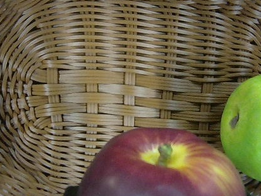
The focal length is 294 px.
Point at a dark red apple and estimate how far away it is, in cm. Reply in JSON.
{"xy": [162, 192], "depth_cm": 12.8}
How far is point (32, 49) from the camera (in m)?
0.235
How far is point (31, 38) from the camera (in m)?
0.235
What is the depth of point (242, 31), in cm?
25.6
